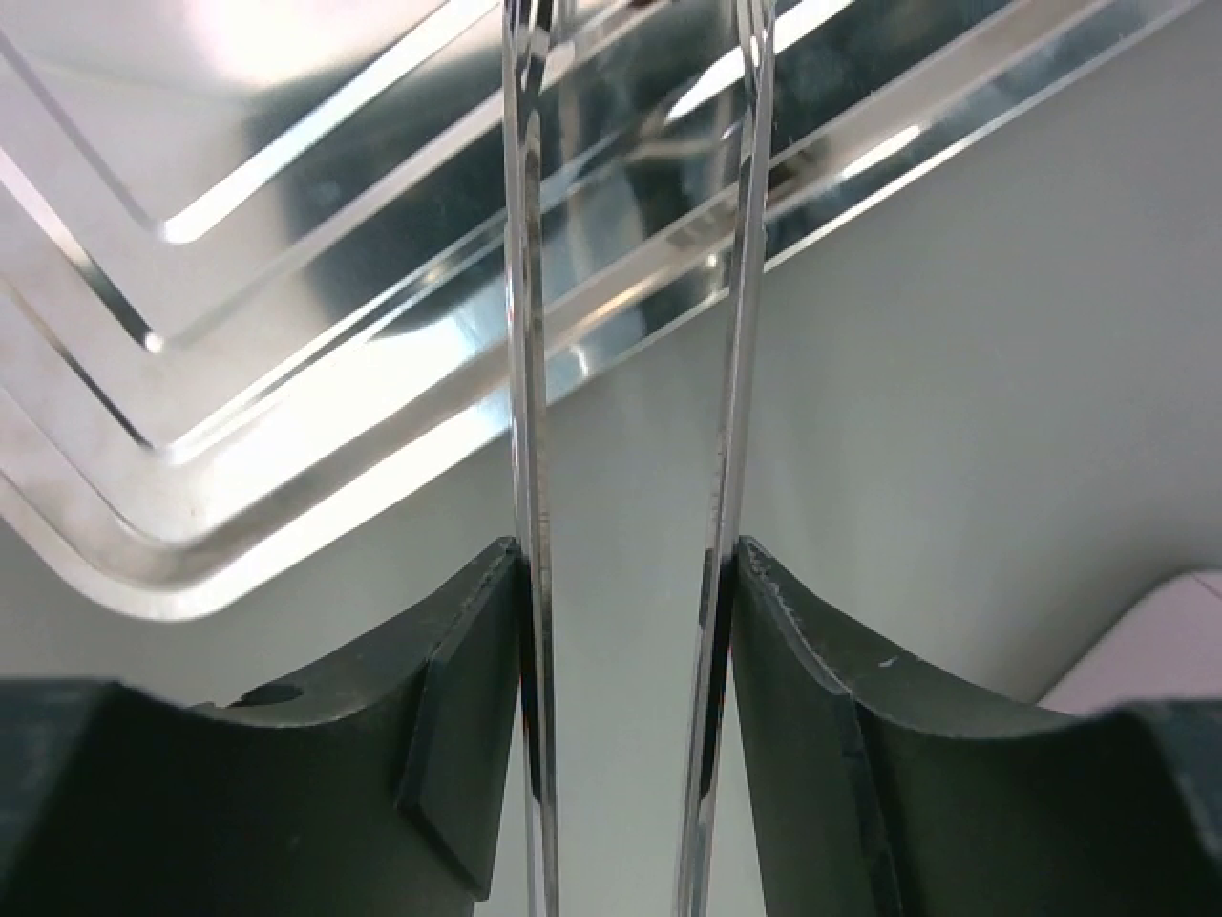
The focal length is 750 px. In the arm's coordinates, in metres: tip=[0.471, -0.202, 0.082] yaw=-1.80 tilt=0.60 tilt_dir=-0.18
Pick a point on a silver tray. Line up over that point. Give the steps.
Silver tray: pixel (252, 300)
Spot straight below the gripper: (634, 470)
Offset right in the picture: about -0.101 m
Offset up in the picture: about 0.046 m
Picture right, in the arm's axes = (cos(yaw), sin(yaw)) = (cos(-1.80), sin(-1.80)) = (-0.227, -0.974)
Picture up, in the arm's axes = (-sin(yaw), cos(yaw)) = (0.974, -0.227)
Move = offset right * picture right + offset up * picture up = -0.101 * (-0.227, -0.974) + 0.046 * (0.974, -0.227) = (0.068, 0.088) m
Target = tip + move = (0.471, -0.202) + (0.068, 0.088) = (0.539, -0.114) m
Distance to move = sqrt(0.068^2 + 0.088^2) = 0.111 m
Lined up before the move (within 0.02 m)? 0.111 >= 0.02, so no
